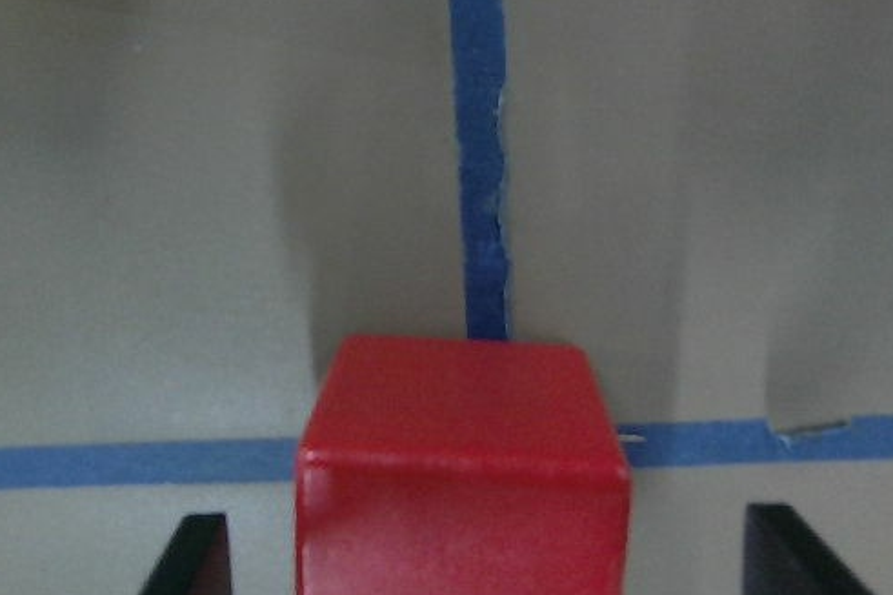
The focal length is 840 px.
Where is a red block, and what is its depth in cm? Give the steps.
Position in the image: (464, 472)
Endpoints: (297, 497), (628, 497)
Size in the image = 628 - 297 = 331 px
Physical size ≈ 4.8 cm
Depth = focal length × physical size / size in the image = 840 × 4.8 / 331 = 12.2 cm
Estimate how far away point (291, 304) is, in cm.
17.3
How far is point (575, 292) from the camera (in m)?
0.168
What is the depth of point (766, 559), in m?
0.136
